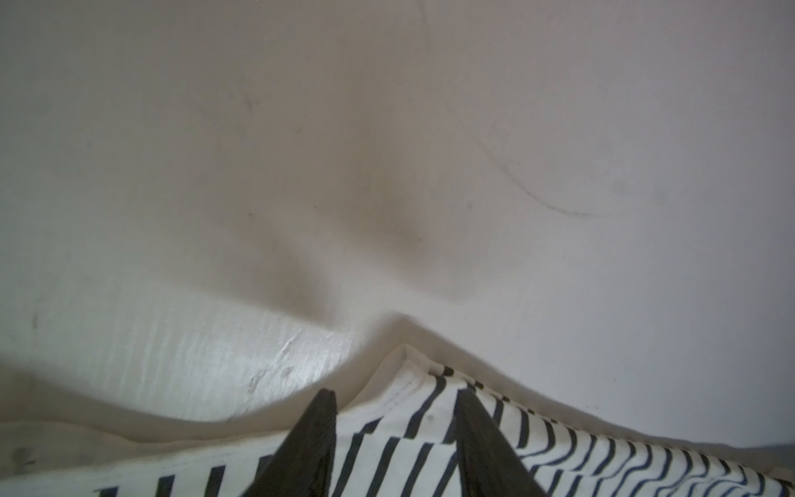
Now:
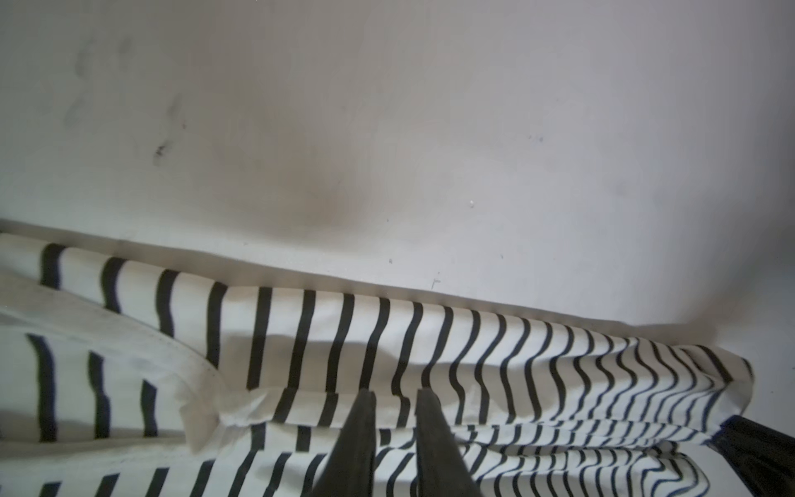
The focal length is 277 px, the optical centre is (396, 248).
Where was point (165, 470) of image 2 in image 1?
out of view
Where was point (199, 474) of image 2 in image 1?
out of view
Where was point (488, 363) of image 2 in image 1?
out of view
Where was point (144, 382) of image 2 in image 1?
out of view
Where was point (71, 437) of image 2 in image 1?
out of view
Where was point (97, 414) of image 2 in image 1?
out of view
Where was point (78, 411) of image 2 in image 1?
out of view
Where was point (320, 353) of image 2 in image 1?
out of view
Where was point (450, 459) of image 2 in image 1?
on the gripper
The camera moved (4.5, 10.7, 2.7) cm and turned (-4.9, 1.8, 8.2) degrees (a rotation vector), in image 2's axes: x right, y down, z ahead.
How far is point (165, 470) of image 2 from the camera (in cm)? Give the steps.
Match in image 1: out of view, so can't triangulate
Depth by eye ≈ 13.9 cm
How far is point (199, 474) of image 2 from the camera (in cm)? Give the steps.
Match in image 1: out of view, so can't triangulate
Depth by eye ≈ 14.5 cm
